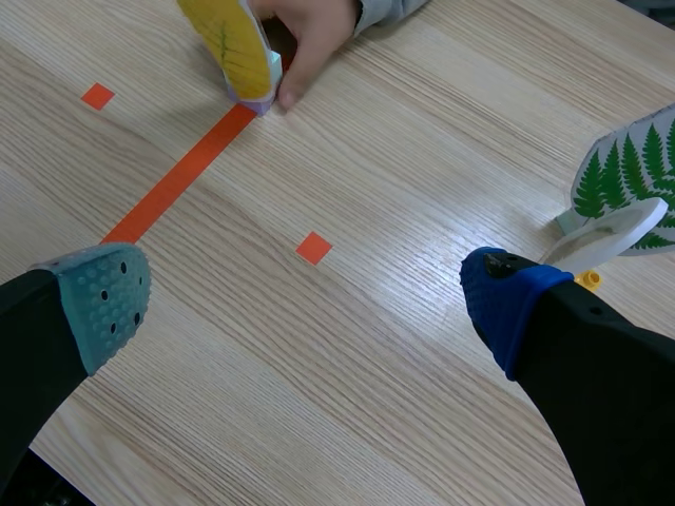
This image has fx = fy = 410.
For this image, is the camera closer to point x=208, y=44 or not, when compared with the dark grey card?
This image doesn't seem to have a dark grey card in it.
Point to a green fern card.
x=632, y=174
